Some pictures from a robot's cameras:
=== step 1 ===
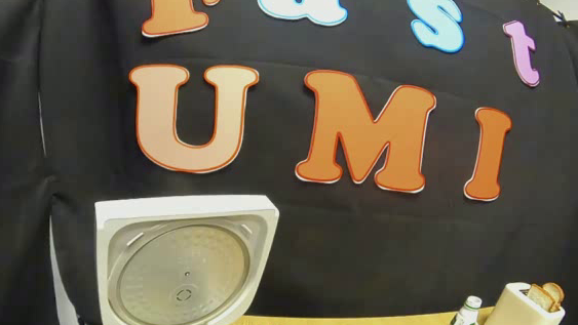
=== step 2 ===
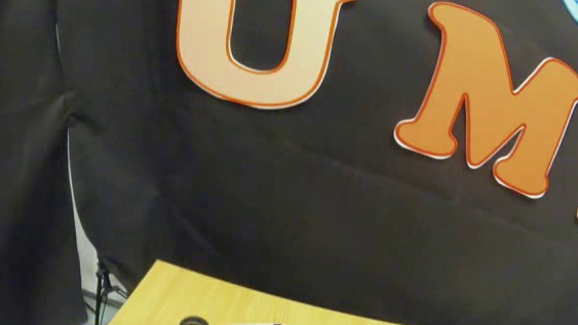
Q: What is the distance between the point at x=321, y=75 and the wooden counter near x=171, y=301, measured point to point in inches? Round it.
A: 20
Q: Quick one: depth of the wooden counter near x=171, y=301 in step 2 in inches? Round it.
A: 20
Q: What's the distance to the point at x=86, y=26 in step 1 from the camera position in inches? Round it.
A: 27
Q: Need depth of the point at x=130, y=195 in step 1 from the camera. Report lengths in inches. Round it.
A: 30
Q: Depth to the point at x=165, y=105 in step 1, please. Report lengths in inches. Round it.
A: 28
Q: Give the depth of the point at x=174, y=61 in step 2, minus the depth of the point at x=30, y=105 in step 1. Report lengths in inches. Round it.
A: -5
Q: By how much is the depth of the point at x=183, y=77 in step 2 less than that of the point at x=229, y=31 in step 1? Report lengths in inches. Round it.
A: 8
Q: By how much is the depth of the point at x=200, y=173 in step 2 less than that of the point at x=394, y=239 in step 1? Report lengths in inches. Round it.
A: 9
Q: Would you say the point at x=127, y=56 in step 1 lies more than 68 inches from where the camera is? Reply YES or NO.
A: NO
